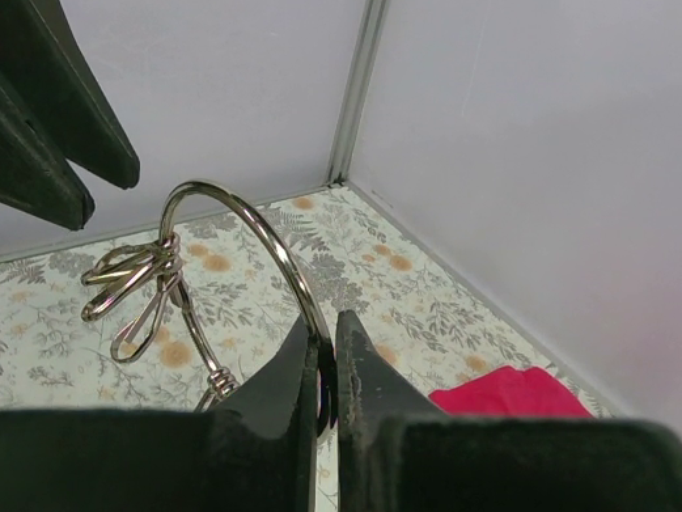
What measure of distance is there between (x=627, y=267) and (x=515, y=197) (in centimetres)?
18.6

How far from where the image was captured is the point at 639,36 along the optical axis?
1.950ft

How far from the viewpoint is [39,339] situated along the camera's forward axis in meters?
0.597

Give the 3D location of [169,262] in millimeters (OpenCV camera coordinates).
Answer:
(-57, 2, 168)

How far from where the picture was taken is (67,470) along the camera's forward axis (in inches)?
1.25

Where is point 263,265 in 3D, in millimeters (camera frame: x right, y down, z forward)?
(-119, 14, 787)

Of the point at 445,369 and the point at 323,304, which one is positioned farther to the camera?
the point at 323,304

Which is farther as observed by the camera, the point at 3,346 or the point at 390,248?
the point at 390,248

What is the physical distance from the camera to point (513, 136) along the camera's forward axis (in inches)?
29.60

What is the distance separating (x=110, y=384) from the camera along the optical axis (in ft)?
1.879

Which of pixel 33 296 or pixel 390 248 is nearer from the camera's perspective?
pixel 33 296

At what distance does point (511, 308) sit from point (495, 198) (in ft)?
0.590

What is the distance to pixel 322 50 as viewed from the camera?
0.880 metres

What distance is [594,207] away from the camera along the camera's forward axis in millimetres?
686

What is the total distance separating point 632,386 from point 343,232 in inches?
19.58

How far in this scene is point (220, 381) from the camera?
6.73 inches

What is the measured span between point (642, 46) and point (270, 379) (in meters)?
0.674
